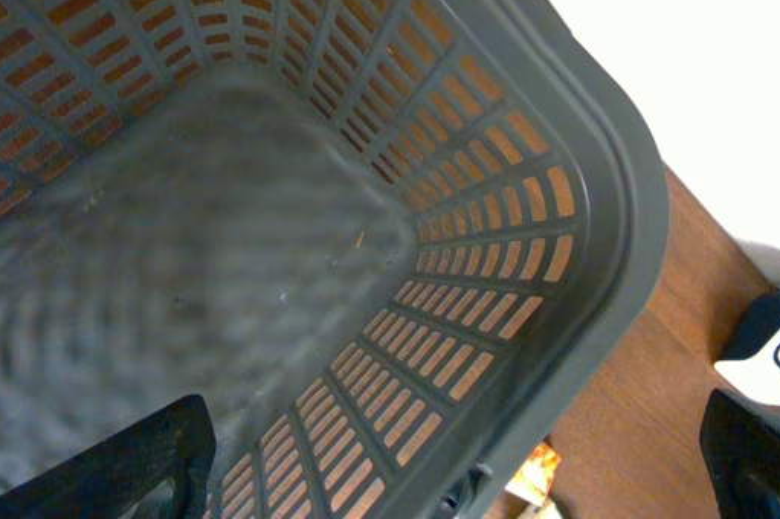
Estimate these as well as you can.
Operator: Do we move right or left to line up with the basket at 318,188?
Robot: left
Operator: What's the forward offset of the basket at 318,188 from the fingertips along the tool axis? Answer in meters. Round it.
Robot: 0.33 m
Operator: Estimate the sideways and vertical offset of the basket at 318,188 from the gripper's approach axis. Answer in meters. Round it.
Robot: left 0.12 m / down 0.07 m
